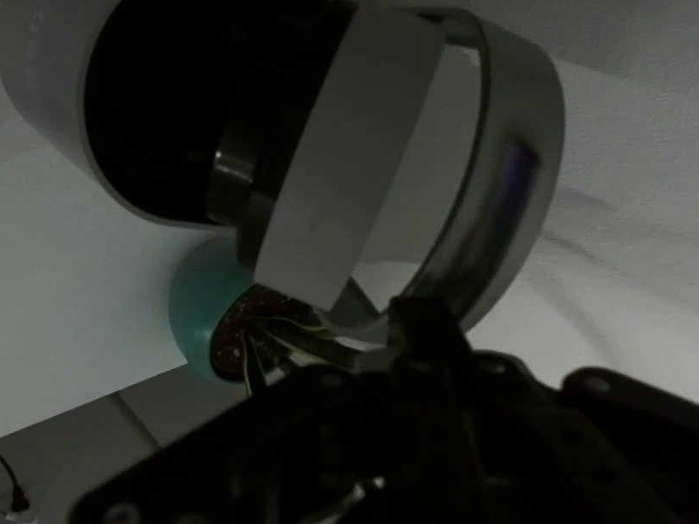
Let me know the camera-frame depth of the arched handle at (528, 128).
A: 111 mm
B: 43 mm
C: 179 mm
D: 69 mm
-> C
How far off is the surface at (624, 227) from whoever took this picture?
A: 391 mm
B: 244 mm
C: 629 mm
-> C
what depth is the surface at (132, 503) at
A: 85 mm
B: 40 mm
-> A
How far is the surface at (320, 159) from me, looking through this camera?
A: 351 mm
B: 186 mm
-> B
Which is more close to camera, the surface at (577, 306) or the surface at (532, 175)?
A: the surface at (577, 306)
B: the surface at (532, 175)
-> B
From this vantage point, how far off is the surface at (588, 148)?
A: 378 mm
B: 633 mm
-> B
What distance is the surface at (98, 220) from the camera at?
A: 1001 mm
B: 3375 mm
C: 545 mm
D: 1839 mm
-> C
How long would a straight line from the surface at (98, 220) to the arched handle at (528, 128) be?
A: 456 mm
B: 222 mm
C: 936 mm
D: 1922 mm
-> A
